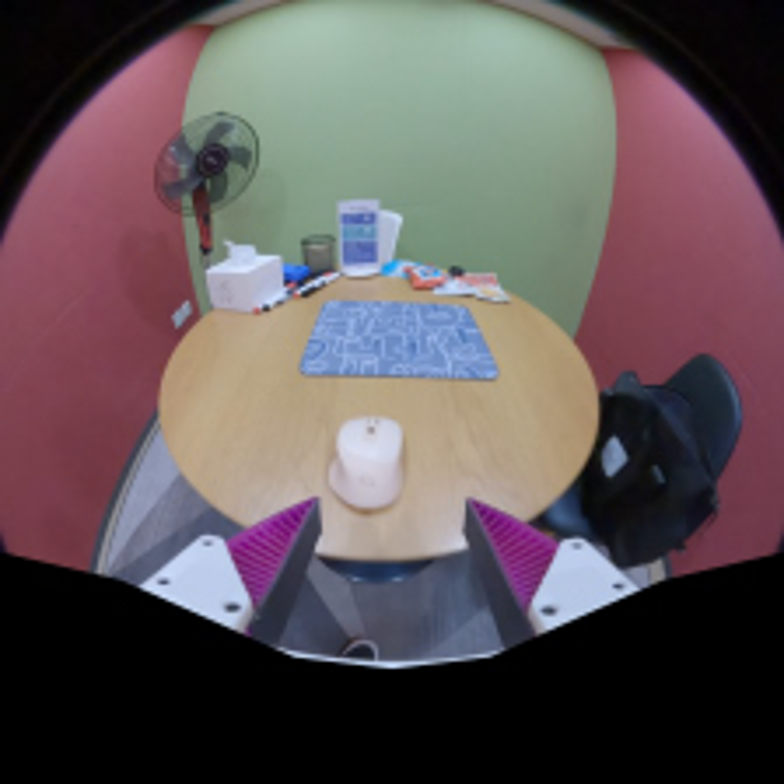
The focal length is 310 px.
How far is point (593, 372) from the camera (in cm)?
157.8
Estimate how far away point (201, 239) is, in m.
0.97
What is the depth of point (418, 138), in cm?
104.5
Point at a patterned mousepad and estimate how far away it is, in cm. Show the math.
Position in the image: (348, 337)
Endpoints: (309, 339), (481, 339)
Apparent size = 481 - 309 = 172 px
Real size ≈ 29.7 cm
Distance = focal length · real size / apparent size = 310 · 29.7 / 172 = 53.5 cm
